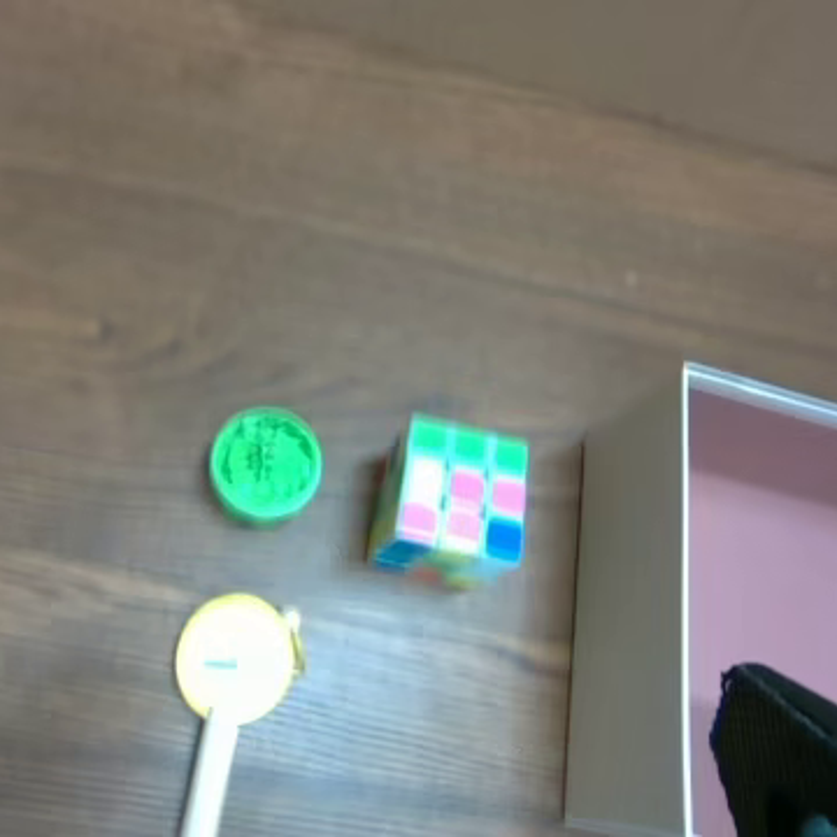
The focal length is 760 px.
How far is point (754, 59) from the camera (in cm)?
47.8
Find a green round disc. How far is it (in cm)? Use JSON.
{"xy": [263, 454], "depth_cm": 35.0}
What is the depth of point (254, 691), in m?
0.31
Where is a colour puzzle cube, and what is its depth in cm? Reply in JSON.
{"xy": [449, 512], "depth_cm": 32.2}
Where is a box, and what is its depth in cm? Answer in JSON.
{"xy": [821, 542], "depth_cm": 42.2}
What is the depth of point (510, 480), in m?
0.33
